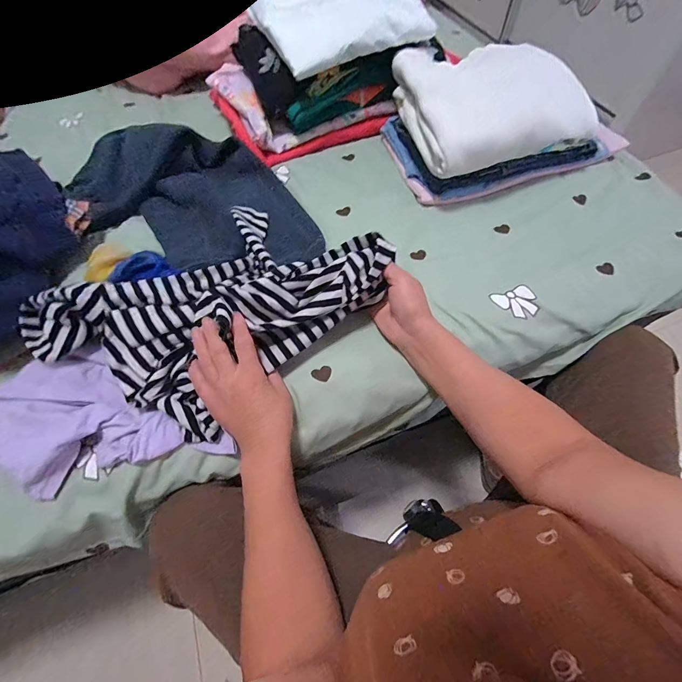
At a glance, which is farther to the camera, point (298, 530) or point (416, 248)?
point (416, 248)

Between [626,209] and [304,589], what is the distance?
0.709 meters

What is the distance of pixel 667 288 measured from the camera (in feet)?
1.600

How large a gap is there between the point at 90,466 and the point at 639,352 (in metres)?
0.733

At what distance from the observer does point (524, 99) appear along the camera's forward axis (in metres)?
0.533

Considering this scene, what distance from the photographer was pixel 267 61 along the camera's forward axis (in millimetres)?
592

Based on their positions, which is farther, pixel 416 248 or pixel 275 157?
pixel 275 157

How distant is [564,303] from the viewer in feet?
1.575

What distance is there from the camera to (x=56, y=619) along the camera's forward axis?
2.552 feet

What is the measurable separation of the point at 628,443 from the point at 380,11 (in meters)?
0.754

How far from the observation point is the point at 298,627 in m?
0.314

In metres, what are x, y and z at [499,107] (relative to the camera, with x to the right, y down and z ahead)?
(0.251, -0.369, 0.533)

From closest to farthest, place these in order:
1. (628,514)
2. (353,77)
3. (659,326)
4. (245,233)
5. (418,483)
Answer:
(628,514), (245,233), (353,77), (418,483), (659,326)

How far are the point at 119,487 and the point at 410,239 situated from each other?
53.3 centimetres

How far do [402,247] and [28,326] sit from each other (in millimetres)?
538

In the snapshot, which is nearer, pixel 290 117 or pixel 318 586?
pixel 318 586

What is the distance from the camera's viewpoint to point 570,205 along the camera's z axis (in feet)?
1.845

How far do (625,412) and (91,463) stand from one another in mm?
697

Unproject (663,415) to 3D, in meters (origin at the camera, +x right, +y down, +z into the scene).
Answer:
(0.422, 0.097, 0.442)

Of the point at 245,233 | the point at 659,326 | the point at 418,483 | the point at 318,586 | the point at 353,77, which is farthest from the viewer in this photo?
the point at 659,326

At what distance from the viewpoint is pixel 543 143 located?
1.749ft

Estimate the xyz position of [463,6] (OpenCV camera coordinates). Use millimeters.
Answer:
(559, -1524, 1537)

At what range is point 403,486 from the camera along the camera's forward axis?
84.5 cm
